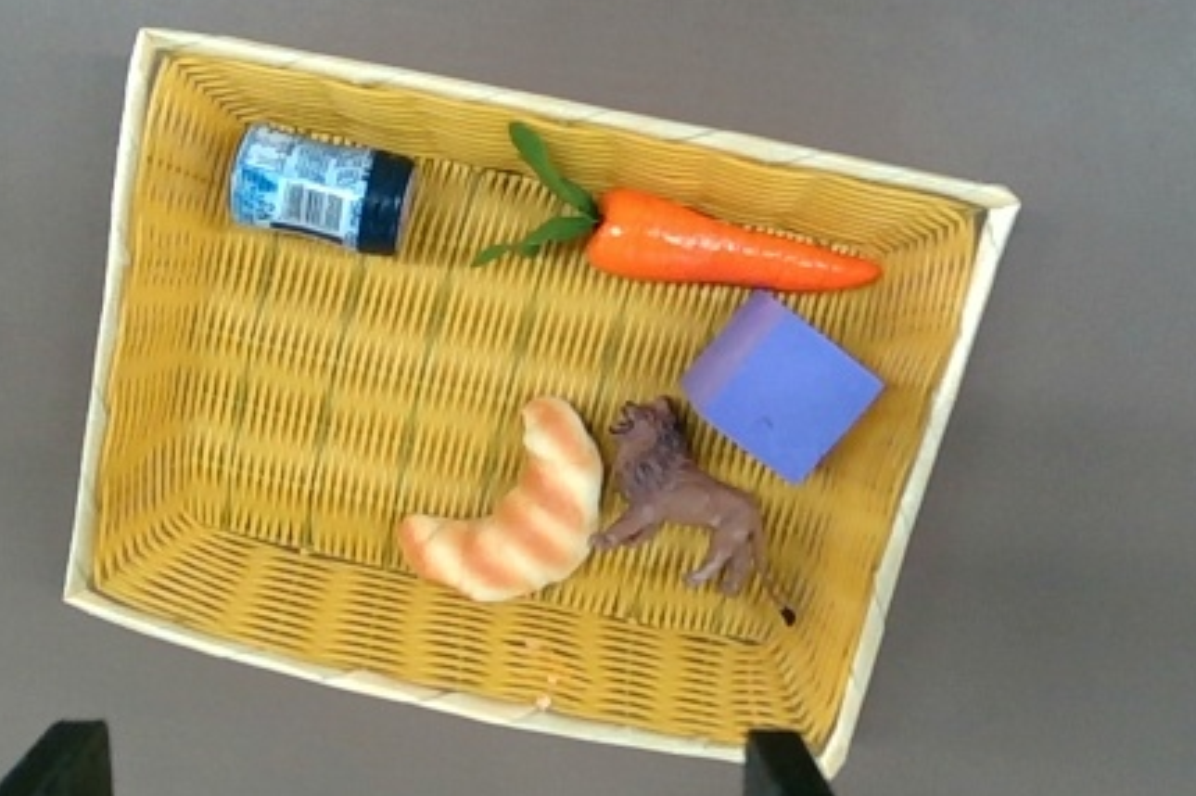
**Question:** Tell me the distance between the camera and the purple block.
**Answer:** 0.433 m from the camera.

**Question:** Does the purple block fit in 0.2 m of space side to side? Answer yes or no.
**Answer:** Yes.

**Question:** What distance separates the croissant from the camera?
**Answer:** Depth: 0.460 m.

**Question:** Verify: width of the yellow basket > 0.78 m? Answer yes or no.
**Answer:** No.

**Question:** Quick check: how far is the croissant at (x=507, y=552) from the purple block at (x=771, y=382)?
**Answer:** I get 0.132 m.

